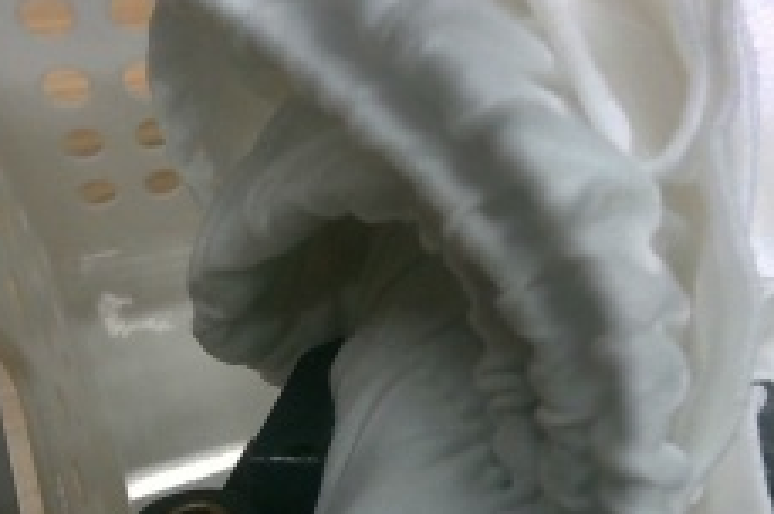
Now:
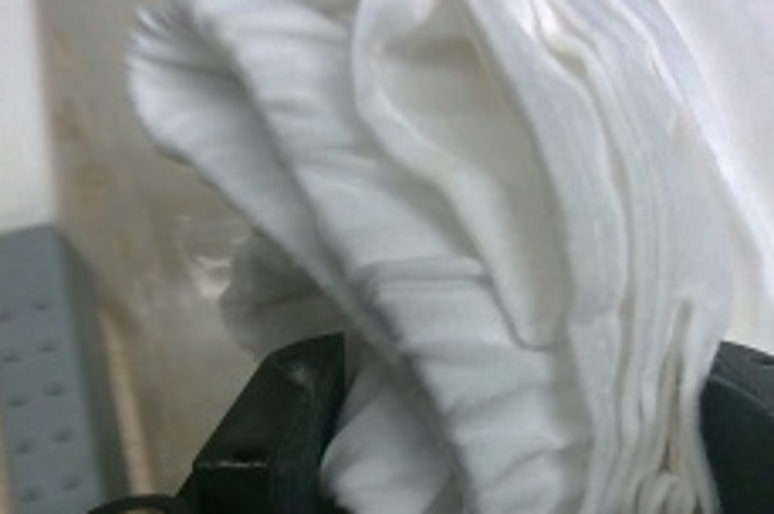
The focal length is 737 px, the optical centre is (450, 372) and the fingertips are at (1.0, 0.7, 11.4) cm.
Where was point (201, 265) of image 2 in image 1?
[109, 304]
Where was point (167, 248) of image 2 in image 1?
[70, 288]
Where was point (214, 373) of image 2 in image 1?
[122, 415]
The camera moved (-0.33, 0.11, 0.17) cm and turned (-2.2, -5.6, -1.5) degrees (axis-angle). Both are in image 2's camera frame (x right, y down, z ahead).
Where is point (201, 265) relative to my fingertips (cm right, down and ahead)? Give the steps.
Same point in image 1: (109, 304)
Lens distortion: small
Without the rotation = (109, 304) rotated by (2.2, 5.6, 1.5) degrees = (194, 271)
Parallax in x = 194 - 201 = -7 px, too small to triangulate
Depth by eye ~ 18.2 cm
Right of the camera = (x - centre x) * depth / focal length = (201 - 450) * 18.2 / 737 = -6.1 cm
Down from the camera = (y - centre y) * depth / focal length = (265 - 372) * 18.2 / 737 = -2.6 cm
From the fingertips = (right, down, depth) - fingertips = (-6.1, -2.6, 18.2) - (1.0, 0.7, 11.4) = (-7.1, -3.3, 6.8) cm
Would the fingertips close on that exact spot? no
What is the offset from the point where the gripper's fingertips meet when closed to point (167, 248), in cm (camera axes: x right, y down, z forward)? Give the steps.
Same point in image 1: (70, 288)
Lens distortion: small, but the point shifts too little to triangulate reliably
Depth by eye ~ 17.8 cm
Right of the camera = (x - centre x) * depth / focal length = (167 - 450) * 17.8 / 737 = -6.8 cm
Down from the camera = (y - centre y) * depth / focal length = (248 - 372) * 17.8 / 737 = -3.0 cm
From the fingertips = (right, down, depth) - fingertips = (-6.8, -3.0, 17.8) - (1.0, 0.7, 11.4) = (-7.8, -3.7, 6.4) cm
Would the fingertips close on that exact spot? no
